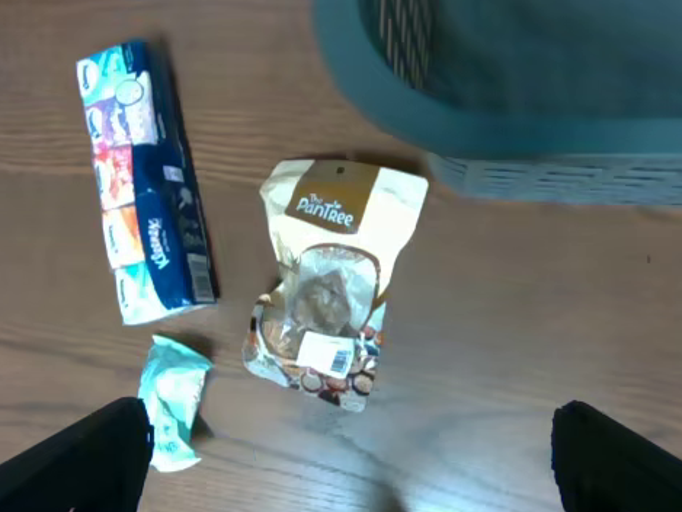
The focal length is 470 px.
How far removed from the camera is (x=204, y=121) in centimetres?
49.4

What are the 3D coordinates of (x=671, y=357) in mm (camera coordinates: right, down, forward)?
(284, 87, 397)

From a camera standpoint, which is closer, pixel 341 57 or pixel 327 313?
pixel 341 57

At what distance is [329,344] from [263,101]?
0.837 feet

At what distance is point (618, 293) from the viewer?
409 mm

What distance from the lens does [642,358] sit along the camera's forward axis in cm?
40.1

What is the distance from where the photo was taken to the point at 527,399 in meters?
0.414

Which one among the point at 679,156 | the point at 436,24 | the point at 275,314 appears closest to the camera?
the point at 679,156

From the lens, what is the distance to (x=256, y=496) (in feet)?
1.474

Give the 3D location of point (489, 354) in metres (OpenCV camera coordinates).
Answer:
(0.134, 0.089, 0.424)

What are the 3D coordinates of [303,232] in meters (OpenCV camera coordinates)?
(-0.033, -0.021, 0.415)

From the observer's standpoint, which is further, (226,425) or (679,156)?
(226,425)

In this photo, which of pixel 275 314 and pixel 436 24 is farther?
pixel 436 24

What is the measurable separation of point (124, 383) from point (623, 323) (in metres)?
0.479

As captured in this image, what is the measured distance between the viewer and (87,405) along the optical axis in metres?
0.488

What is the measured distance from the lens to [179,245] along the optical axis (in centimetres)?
42.9

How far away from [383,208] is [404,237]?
0.106ft

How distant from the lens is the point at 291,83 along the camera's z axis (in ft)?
1.581

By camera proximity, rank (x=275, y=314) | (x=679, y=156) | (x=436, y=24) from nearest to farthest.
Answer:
(x=679, y=156) < (x=275, y=314) < (x=436, y=24)

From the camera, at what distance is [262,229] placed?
472 mm

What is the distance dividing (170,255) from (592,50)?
0.427m

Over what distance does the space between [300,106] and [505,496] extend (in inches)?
16.27

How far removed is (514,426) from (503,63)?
13.22 inches
